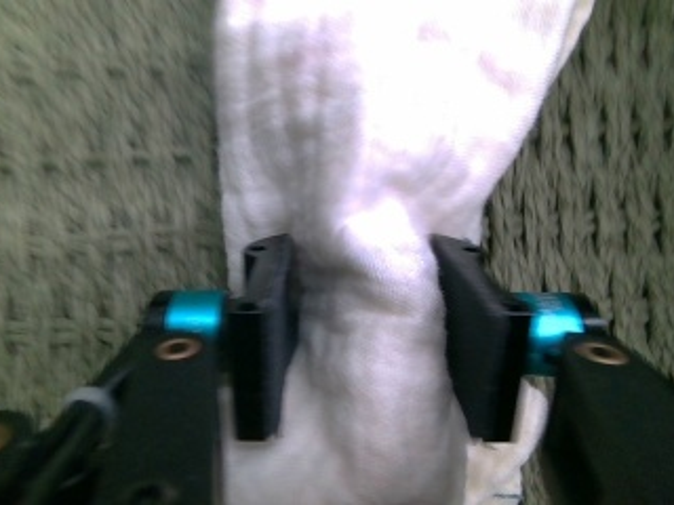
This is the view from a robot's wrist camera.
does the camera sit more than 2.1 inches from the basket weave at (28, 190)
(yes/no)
Yes.
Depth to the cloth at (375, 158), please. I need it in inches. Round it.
4 inches.
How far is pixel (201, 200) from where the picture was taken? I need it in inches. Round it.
5 inches.
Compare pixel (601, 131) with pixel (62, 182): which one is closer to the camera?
Pixel (62, 182).
